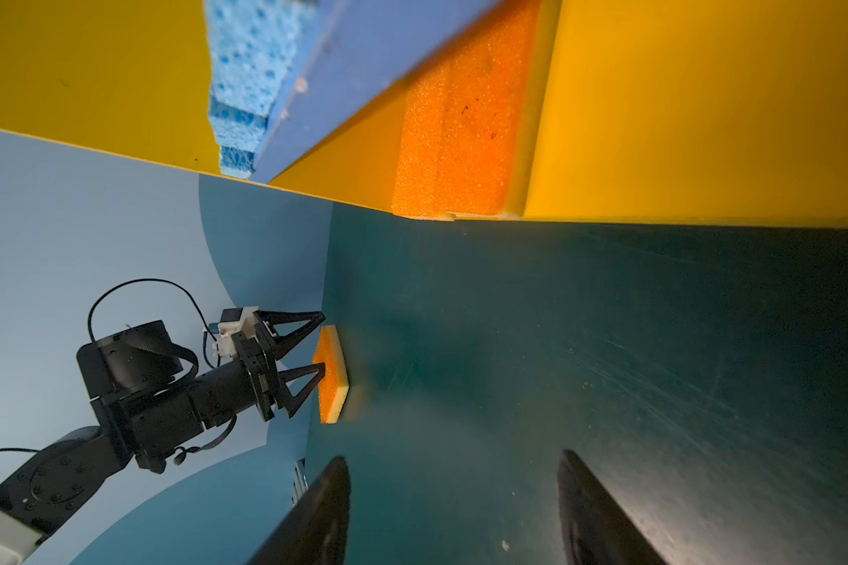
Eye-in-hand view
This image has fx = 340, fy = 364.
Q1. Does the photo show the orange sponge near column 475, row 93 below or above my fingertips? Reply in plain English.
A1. The orange sponge near column 475, row 93 appears above the fingertips in the photo.

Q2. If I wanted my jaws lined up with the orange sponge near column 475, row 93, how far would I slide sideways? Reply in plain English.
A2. 0.8 inches right, approximately.

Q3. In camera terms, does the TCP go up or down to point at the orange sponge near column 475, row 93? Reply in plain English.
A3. Direction: up.

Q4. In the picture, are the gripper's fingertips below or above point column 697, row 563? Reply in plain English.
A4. The gripper's fingertips appear above point column 697, row 563 in the picture.

